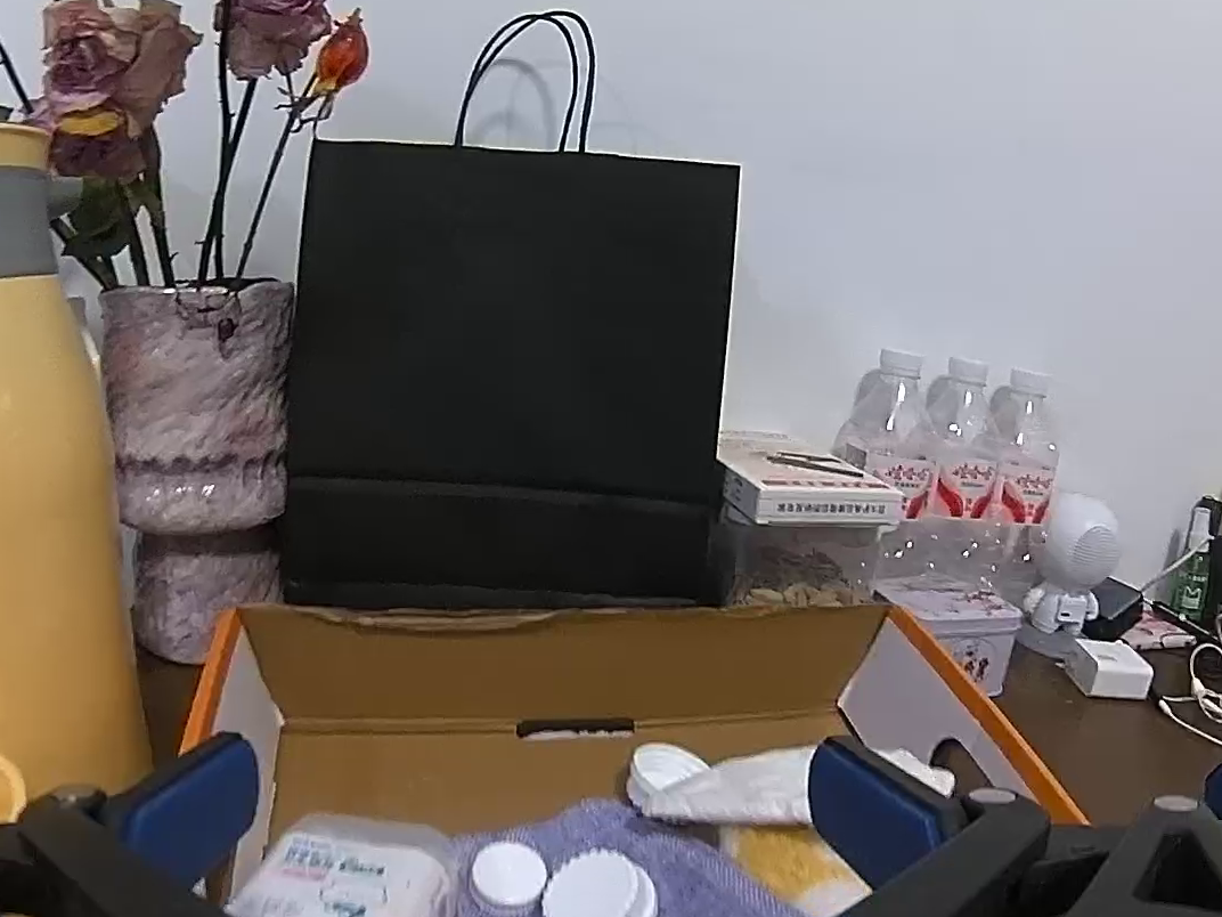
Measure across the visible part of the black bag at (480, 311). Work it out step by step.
Real size ~ 24.7 cm
Opposite edges: (297, 300), (726, 326)
Apparent size = sqrt((726 - 297)**2 + (326 - 300)**2) = 430 px
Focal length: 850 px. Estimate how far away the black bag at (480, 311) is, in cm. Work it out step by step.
Depth = focal length * real size / apparent size = 850 * 24.7 / 430 = 48.8 cm
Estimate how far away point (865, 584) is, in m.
0.527
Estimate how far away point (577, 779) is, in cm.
38.0
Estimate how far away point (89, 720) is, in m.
0.320
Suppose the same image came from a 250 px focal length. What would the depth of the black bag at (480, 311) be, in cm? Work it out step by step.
Depth = focal length * real size / apparent size = 250 * 24.7 / 430 = 14.4 cm
